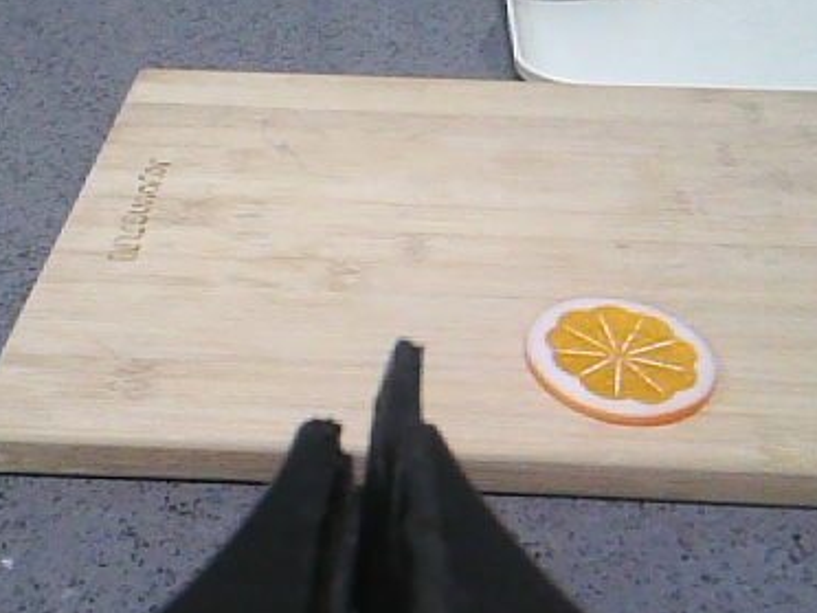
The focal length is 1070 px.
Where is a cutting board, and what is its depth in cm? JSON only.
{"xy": [269, 225], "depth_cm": 40.2}
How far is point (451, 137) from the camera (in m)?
0.460
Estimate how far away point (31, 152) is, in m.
0.475
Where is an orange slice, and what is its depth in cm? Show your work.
Location: (620, 359)
Edges: (527, 337), (712, 384)
Apparent size = √((712 − 527)² + (384 − 337)²) = 191 px
Real size ≈ 5.8 cm
Depth = focal length × real size ÷ apparent size = 1070 × 5.8 ÷ 191 = 32.5 cm
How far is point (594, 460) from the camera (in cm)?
30.9
